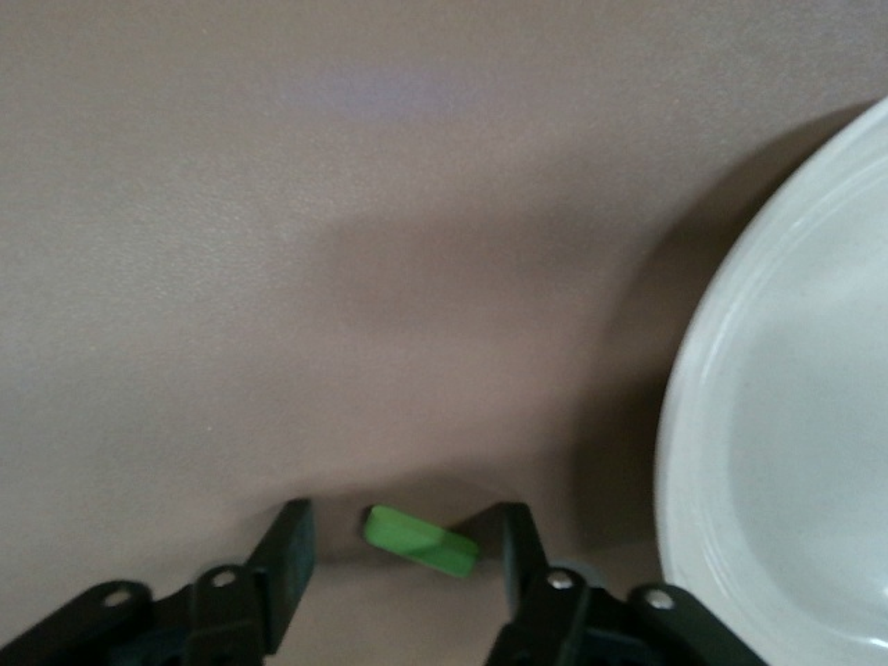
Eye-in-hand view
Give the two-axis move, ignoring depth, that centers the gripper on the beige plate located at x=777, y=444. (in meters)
right 0.100 / up 0.032
